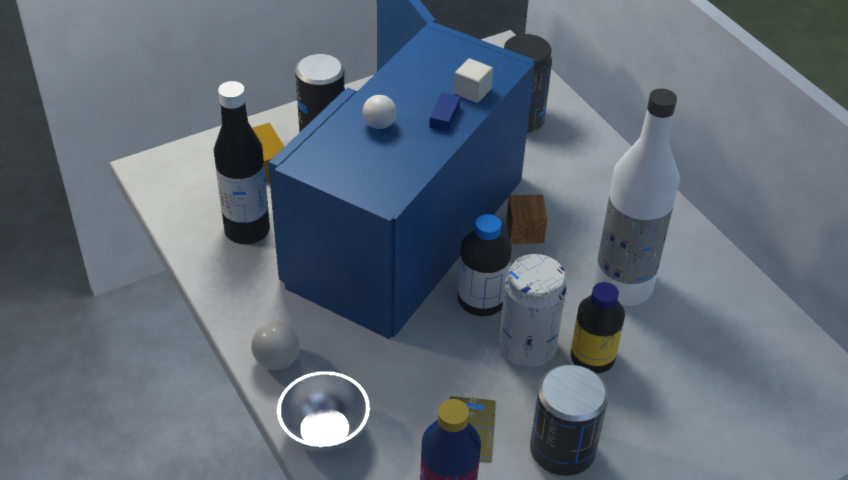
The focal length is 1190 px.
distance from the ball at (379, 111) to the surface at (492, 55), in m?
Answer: 0.21 m
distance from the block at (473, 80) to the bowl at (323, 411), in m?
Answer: 0.43 m
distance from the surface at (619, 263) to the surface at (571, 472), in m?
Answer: 0.28 m
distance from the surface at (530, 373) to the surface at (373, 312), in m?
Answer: 0.20 m
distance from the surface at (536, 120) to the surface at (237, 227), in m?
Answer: 0.46 m
